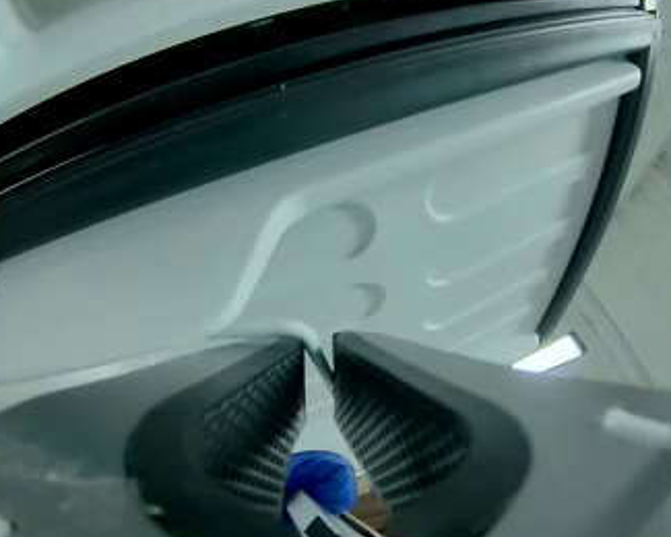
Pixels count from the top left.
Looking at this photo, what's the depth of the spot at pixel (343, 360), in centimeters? about 10.3 centimeters
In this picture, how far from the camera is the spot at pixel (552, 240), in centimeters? about 23.0 centimeters
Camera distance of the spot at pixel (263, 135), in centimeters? about 9.3 centimeters
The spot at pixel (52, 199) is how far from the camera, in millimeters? about 83 millimeters
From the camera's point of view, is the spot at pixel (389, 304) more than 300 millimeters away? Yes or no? no
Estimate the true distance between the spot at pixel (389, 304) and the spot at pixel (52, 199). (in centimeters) about 18.1 centimeters
